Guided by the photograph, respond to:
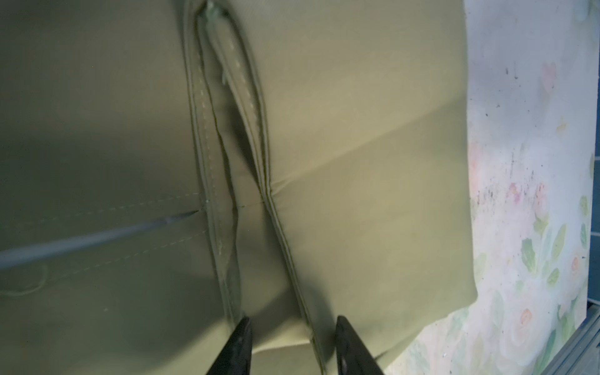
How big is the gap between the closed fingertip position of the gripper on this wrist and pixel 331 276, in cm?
2.5

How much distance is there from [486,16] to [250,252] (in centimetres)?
25.6

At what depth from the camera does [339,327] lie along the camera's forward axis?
8.3 cm

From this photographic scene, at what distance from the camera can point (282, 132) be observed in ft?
0.268

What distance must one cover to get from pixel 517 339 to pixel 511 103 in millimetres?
263

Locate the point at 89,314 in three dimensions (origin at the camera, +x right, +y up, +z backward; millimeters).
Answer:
(-84, -45, -85)

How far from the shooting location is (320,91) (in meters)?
0.084

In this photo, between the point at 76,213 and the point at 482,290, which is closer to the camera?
the point at 76,213

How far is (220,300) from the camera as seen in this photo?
10.2cm

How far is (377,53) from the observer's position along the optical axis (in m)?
0.094

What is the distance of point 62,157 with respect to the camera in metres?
0.074

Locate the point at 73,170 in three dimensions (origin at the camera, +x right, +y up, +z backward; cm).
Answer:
(-8.0, 0.9, -7.6)

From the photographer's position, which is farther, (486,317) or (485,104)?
(486,317)

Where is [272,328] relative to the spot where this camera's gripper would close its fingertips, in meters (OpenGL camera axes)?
(-0.011, -0.011, -0.009)

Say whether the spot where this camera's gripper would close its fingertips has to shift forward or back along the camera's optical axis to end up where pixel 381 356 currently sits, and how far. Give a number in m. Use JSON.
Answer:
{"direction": "forward", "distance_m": 0.034}

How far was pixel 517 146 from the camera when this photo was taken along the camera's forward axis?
0.214 metres

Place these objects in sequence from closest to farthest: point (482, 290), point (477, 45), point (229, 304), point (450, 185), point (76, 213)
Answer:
point (76, 213), point (229, 304), point (450, 185), point (477, 45), point (482, 290)

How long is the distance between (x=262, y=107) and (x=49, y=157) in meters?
0.075

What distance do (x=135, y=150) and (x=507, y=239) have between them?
0.329m

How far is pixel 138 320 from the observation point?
0.301 ft

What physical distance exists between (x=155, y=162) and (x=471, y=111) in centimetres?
23.4

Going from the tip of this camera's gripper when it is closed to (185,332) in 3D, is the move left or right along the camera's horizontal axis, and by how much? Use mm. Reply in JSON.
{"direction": "left", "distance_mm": 51}

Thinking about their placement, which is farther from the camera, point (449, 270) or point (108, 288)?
point (449, 270)

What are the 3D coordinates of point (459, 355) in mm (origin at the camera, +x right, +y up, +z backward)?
(165, -148, -209)

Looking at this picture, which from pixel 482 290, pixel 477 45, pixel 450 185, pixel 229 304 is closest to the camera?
pixel 229 304

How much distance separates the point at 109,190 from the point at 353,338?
0.346 feet

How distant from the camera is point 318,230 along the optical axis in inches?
3.99
